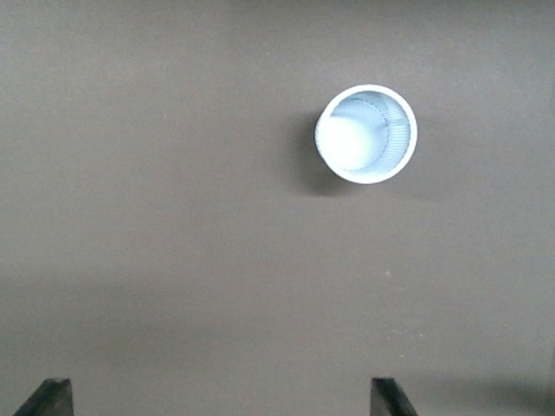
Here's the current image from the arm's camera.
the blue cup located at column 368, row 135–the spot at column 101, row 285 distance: 349 mm.
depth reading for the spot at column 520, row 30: 556 mm.
